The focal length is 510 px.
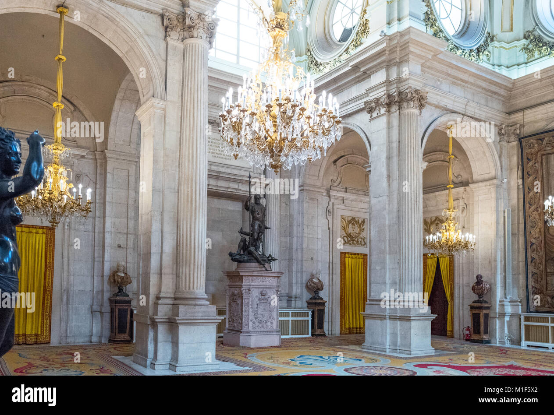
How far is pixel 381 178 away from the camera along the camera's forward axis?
11.6 meters

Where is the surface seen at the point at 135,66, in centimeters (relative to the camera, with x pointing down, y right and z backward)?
(-235, -236, -852)

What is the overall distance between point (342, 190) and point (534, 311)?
21.8 feet

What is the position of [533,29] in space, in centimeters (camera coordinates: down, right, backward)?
(-469, 677, -1357)

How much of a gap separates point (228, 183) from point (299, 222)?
2.64m

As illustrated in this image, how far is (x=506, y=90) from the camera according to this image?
13.7 m

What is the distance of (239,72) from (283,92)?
24.1 feet

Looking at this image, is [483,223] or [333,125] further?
[483,223]

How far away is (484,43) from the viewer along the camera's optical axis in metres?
13.7

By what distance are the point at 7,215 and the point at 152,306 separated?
459 cm

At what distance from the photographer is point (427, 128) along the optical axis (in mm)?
12132

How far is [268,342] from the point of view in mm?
11585

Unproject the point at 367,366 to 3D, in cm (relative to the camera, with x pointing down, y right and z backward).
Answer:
(274, 157, -884)

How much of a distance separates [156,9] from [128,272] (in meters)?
6.27

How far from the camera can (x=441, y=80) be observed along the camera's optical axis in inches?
494

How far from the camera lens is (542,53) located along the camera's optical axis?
13.3m

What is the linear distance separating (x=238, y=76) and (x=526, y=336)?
10051 mm

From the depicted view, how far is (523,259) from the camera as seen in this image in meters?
13.2

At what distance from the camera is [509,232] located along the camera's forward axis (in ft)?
44.1
